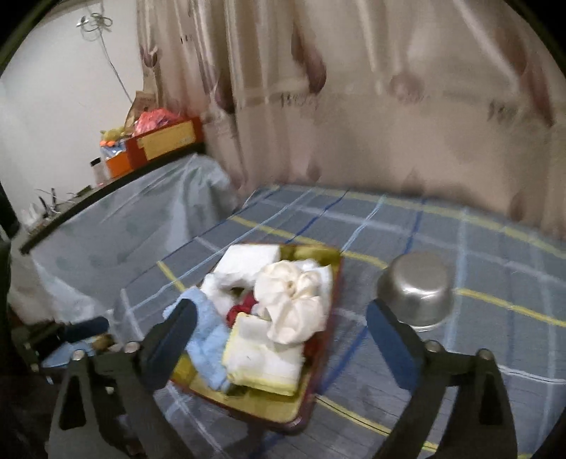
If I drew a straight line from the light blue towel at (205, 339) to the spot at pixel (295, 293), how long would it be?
110 millimetres

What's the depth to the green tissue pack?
not in this picture

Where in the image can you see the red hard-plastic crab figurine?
not found

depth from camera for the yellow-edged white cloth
178 millimetres

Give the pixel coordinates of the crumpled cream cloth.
(294, 300)

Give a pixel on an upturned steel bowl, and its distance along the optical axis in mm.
(417, 293), 215 millimetres

